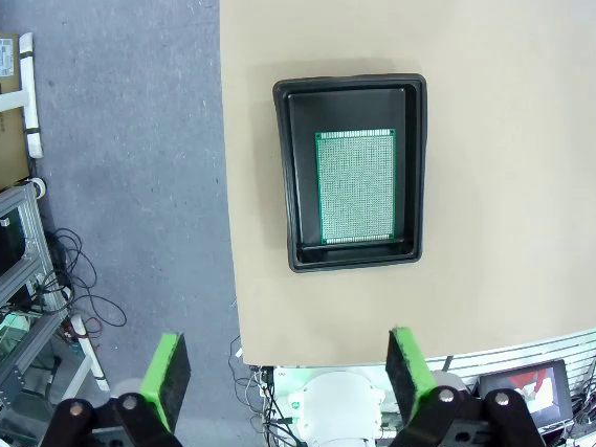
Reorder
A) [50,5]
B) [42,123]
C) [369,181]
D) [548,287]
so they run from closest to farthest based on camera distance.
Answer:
1. [369,181]
2. [548,287]
3. [50,5]
4. [42,123]

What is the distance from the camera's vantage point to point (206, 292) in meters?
1.453

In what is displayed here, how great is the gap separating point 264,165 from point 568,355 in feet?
2.738

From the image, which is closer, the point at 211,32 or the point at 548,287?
the point at 548,287

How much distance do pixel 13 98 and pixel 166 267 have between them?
2.889 ft

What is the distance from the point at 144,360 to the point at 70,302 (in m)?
0.448

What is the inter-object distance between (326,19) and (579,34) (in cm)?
30.5

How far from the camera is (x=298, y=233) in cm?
38.1

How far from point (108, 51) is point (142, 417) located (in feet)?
4.348

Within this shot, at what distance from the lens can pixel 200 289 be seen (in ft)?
4.749

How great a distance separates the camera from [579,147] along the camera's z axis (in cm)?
36.5

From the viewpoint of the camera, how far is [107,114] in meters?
1.170

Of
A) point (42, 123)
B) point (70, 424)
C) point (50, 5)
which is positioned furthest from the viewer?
point (42, 123)

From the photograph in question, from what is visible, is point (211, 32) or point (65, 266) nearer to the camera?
point (211, 32)

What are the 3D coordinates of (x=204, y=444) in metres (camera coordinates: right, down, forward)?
(-0.537, 1.295, 1.900)

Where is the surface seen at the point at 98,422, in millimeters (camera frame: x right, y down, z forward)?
(-57, 58, 88)

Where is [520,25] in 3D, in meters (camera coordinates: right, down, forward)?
(0.238, -0.209, 0.313)

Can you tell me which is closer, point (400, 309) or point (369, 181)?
point (369, 181)

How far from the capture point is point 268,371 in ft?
2.207

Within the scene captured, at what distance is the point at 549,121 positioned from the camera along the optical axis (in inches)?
13.94

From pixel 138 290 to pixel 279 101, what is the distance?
1.366 metres

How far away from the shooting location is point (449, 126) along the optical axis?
0.358 meters

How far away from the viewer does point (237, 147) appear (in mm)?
365
